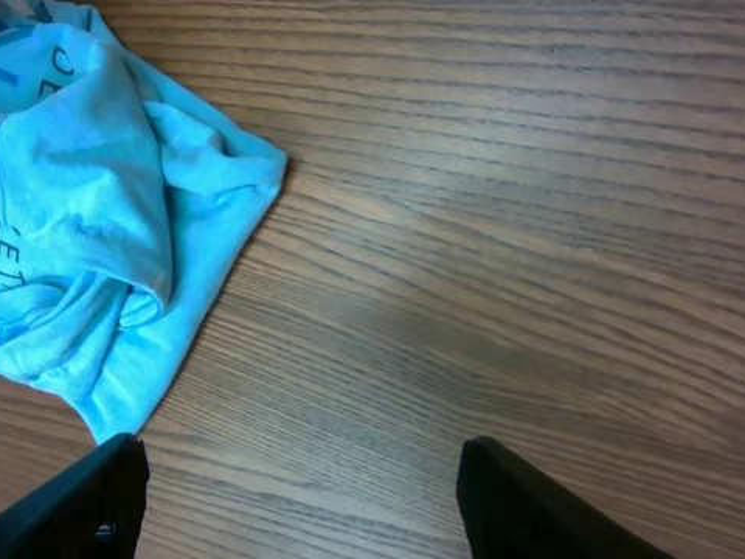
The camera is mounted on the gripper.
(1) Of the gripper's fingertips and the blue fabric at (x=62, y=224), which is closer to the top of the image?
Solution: The blue fabric at (x=62, y=224).
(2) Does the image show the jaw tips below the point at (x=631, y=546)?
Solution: No.
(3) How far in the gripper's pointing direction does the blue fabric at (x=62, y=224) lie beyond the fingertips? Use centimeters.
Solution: 15 centimeters.
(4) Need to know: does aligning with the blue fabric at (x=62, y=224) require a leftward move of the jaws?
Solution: Yes.
